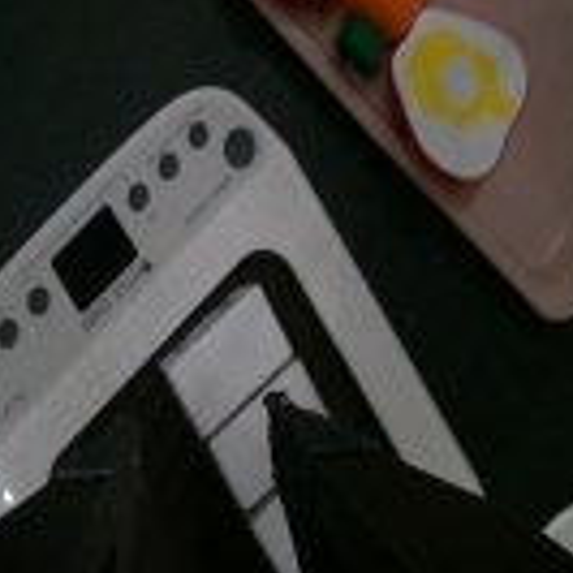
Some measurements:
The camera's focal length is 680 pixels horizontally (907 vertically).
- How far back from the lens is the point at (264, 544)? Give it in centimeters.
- approximately 24.1 centimeters
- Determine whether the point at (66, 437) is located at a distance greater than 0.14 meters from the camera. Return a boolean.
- true
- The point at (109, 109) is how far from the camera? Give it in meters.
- approximately 0.262 meters
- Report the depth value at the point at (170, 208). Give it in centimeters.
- approximately 24.7 centimeters
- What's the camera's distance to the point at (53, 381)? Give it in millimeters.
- approximately 230 millimeters
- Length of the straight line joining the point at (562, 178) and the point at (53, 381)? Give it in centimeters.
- approximately 21.5 centimeters
